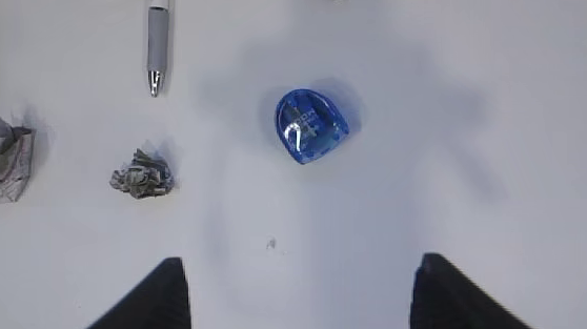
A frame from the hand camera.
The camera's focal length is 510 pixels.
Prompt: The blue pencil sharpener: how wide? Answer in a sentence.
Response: I'd estimate 3.6 cm.

